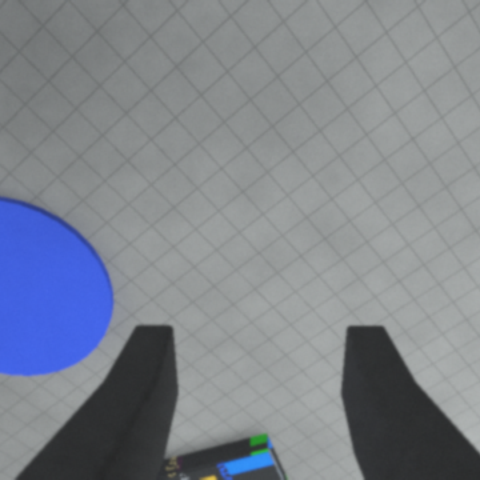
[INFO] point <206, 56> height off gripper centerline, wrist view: 6.6 centimeters up
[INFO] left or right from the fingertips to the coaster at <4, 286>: Left
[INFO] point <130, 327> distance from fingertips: 11.5 centimeters
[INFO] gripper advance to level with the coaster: 8.0 centimeters
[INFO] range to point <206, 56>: 16.8 centimeters
